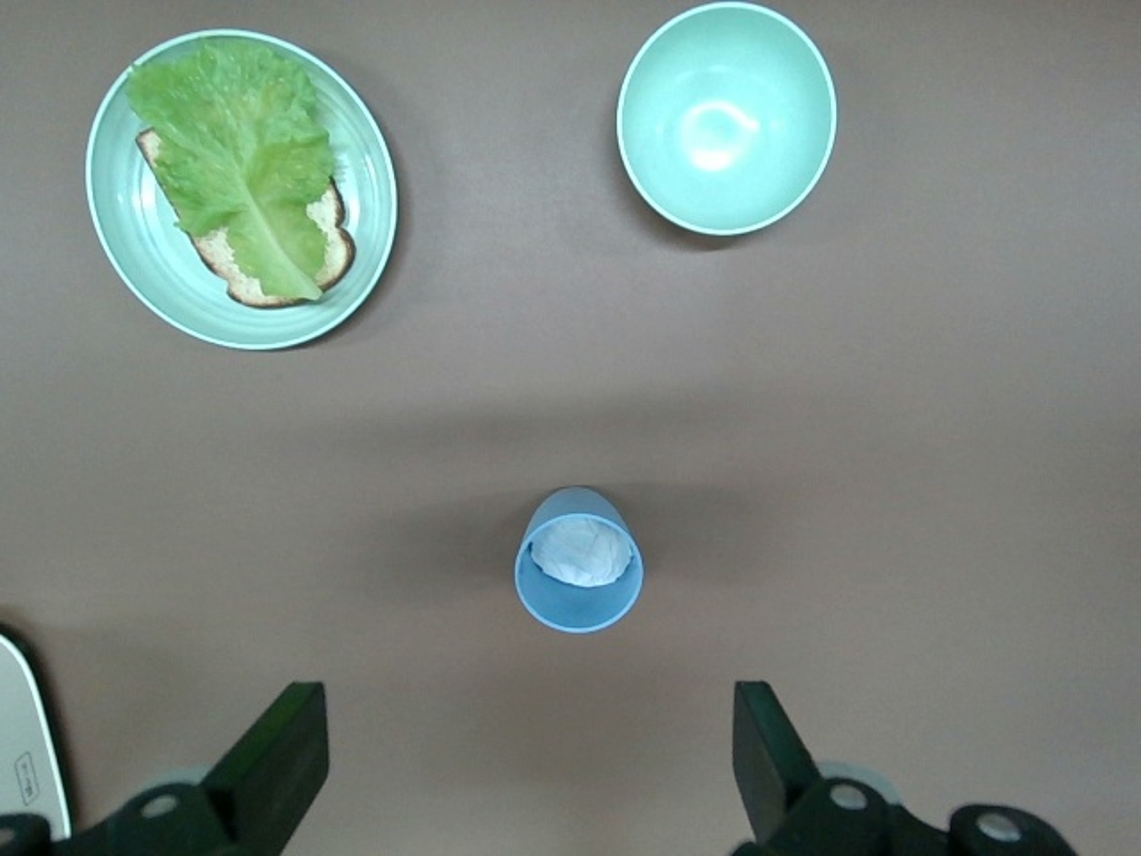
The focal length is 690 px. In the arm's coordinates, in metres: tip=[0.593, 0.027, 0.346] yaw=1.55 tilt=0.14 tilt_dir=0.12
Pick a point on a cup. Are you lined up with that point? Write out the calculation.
Cup: pixel (567, 607)
Going straight down, the gripper lands at: (551, 410)
Gap right in the image ≈ 0.007 m
Gap up in the image ≈ -0.119 m
Image right, in the arm's axes = (cos(yaw), sin(yaw)) = (cos(1.55), sin(1.55)) = (0.021, 1.000)
Image up, in the arm's axes = (-sin(yaw), cos(yaw)) = (-1.000, 0.021)
Move = gap right × image right + gap up × image up = 0.007 × (0.021, 1.000) + (-0.119) × (-1.000, 0.021) = (0.119, 0.005) m
New position = tip + move = (0.593, 0.027) + (0.119, 0.005) = (0.712, 0.032) m
Length of the move = √(0.119² + 0.005²) = 0.119 m
Lined up (within 0.02 m)? 0.119 ≥ 0.02, so no
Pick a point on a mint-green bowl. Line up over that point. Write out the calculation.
Mint-green bowl: pixel (726, 102)
Going straight down, the gripper lands at: (551, 410)
Gap right in the image ≈ 0.124 m
Gap up in the image ≈ 0.209 m
Image right, in the arm's axes = (cos(yaw), sin(yaw)) = (cos(1.55), sin(1.55)) = (0.021, 1.000)
Image up, in the arm's axes = (-sin(yaw), cos(yaw)) = (-1.000, 0.021)
Move = gap right × image right + gap up × image up = 0.124 × (0.021, 1.000) + 0.209 × (-1.000, 0.021) = (-0.206, 0.128) m
New position = tip + move = (0.593, 0.027) + (-0.206, 0.128) = (0.387, 0.155) m
Length of the move = √((-0.206)² + 0.128²) = 0.243 m
Lined up before the move (within 0.02 m)? 0.243 ≥ 0.02, so no
